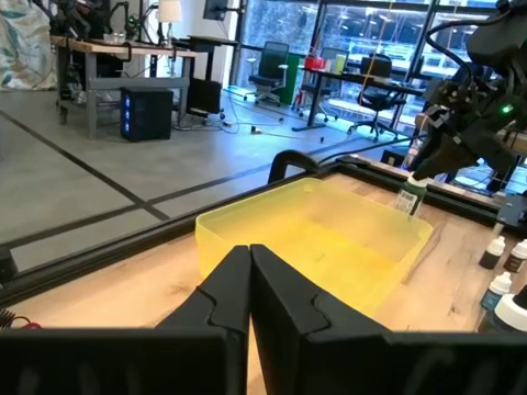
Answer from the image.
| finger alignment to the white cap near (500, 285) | right 31.0 centimetres, then down 17.3 centimetres |
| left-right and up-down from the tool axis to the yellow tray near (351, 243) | right 18.1 centimetres, then down 17.7 centimetres |
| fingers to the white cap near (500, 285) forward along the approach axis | 24.9 centimetres |
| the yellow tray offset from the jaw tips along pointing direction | 36.6 centimetres |
